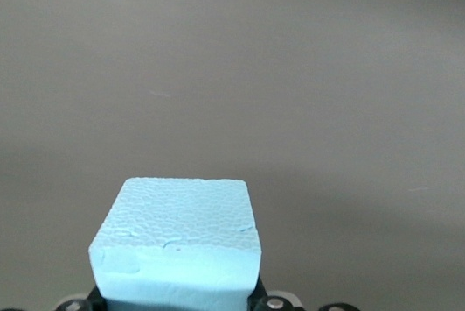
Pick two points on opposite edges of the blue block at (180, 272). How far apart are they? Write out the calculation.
Physical size ≈ 5.7 cm
Edges: (93, 272), (258, 272)
Size in the image = 258 - 93 = 165 px
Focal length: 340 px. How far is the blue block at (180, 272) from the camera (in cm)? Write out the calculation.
Distance from the camera = focal length * physical size / size in the image = 340 * 5.7 / 165 = 11.7 cm
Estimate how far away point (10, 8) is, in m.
0.460
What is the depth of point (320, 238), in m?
0.559
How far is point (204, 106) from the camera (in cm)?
49.9
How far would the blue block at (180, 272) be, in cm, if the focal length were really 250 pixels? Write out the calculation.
Distance from the camera = focal length * physical size / size in the image = 250 * 5.7 / 165 = 8.6 cm
